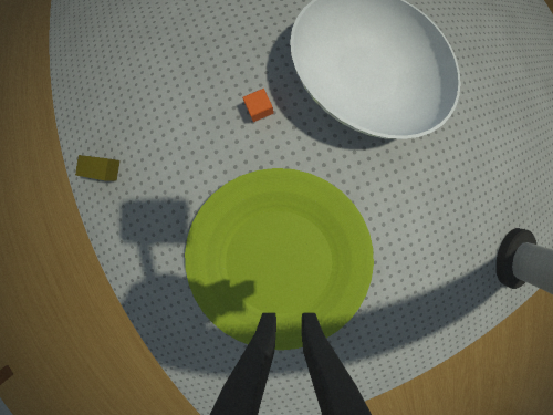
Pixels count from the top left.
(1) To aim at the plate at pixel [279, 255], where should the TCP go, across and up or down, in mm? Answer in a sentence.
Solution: Relative to where the gripper currently aims, the plate at pixel [279, 255] lies 9 mm to the left and 15 mm up.
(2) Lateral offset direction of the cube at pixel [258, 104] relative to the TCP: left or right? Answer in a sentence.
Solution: Horizontally, the cube at pixel [258, 104] is offset from the gripper to the left.
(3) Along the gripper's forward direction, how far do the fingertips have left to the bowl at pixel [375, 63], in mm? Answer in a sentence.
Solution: Depth-wise, along the approach, the bowl at pixel [375, 63] lies in front of the fingers by 119 mm.
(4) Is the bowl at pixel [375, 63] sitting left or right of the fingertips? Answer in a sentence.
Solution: The side of the gripper that the bowl at pixel [375, 63] is on is the right.
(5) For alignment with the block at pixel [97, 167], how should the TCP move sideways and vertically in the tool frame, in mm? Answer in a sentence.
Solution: To line the gripper up with the block at pixel [97, 167], it should move 219 mm to the left and 119 mm up.
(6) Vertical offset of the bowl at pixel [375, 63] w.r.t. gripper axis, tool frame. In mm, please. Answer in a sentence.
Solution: In the wrist view, the vertical jog that puts the tool tip in line with the bowl at pixel [375, 63] is 234 mm up.
